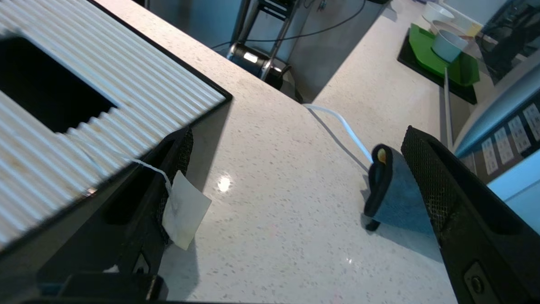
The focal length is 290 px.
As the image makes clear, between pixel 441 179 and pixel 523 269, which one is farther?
pixel 441 179

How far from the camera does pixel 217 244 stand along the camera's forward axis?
26.5cm

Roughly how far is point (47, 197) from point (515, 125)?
440mm

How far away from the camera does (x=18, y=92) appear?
0.430 feet

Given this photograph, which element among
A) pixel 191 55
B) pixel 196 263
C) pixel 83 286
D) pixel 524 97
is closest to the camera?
pixel 83 286

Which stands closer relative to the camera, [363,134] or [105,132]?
[105,132]

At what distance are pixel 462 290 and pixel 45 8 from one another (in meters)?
0.232

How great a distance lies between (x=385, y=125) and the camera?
1.585 feet

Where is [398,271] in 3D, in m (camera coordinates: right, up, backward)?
(0.136, -0.126, -0.304)

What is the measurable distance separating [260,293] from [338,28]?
129.7 cm

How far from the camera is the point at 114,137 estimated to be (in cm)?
12.3

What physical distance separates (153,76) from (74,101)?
0.127ft

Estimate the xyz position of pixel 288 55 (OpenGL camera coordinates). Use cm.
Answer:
(9.5, 49.7, -149.4)

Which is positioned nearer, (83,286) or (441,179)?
(83,286)

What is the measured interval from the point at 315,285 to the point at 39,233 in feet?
0.747

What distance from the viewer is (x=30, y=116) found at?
118 millimetres

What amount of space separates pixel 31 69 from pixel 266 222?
21.9 cm

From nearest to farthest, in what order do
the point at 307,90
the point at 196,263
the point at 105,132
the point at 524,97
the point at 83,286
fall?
1. the point at 83,286
2. the point at 105,132
3. the point at 196,263
4. the point at 524,97
5. the point at 307,90

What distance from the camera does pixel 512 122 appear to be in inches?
13.63

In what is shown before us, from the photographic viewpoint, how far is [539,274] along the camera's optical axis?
0.064 meters

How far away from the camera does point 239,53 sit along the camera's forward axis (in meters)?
1.126

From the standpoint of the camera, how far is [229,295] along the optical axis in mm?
240

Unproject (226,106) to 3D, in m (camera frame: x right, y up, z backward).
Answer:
(-0.025, 0.026, -0.167)
